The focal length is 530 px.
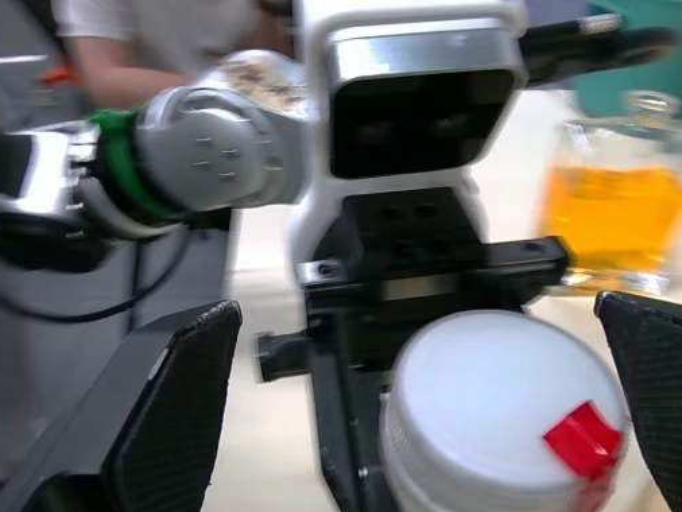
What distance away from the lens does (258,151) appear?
0.246 m

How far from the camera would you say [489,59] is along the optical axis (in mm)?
104

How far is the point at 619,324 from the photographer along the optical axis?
0.088 meters

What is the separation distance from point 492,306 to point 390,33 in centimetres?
7.9

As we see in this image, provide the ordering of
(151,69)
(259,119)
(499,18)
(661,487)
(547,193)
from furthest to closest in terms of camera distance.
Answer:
(151,69)
(547,193)
(259,119)
(499,18)
(661,487)

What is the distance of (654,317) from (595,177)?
0.936ft

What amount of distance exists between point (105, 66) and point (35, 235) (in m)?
0.734

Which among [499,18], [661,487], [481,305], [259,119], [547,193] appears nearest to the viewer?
[661,487]

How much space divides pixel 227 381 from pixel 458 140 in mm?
80

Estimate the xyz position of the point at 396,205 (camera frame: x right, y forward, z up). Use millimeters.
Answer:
(15, 145, 14)

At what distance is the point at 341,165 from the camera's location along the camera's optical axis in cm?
13.3

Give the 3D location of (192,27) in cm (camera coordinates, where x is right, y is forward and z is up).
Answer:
(-25.5, 92.9, 39.2)

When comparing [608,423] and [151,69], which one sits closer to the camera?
[608,423]

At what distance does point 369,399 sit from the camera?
129 mm

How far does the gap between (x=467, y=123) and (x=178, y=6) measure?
937mm

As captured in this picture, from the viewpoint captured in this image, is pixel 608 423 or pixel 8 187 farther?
pixel 8 187

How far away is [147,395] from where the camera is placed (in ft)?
0.213

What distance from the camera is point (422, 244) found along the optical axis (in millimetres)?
139

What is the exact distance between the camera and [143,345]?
2.93 inches

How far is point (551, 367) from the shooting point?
91 millimetres

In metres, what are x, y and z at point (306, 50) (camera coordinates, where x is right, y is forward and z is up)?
(-0.007, 0.112, 0.043)

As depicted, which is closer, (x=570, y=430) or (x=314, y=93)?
(x=570, y=430)
